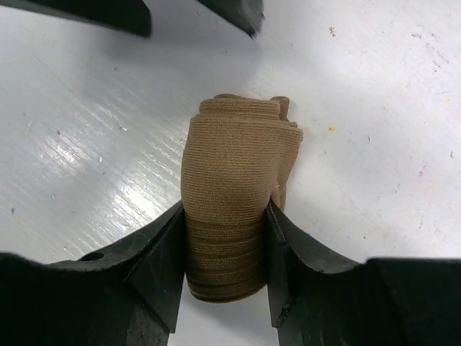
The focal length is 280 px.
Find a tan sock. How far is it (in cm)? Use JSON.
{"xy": [238, 159], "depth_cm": 11.6}
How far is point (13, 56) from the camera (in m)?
0.157
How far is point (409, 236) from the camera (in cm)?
16.1
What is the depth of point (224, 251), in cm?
11.9
